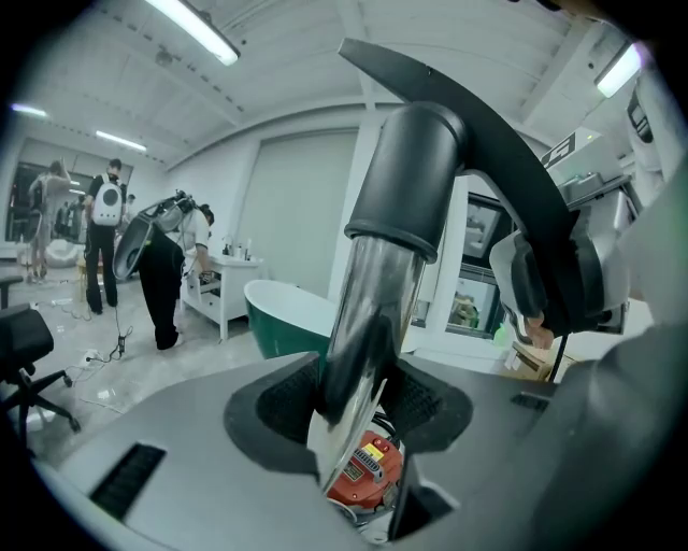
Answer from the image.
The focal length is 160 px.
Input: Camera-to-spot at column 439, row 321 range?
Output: Close to 1.26 m.
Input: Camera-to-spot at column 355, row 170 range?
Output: Close to 1.45 m.
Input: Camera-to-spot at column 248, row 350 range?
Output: Close to 1.26 m.
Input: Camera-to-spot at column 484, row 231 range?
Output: Close to 1.36 m.
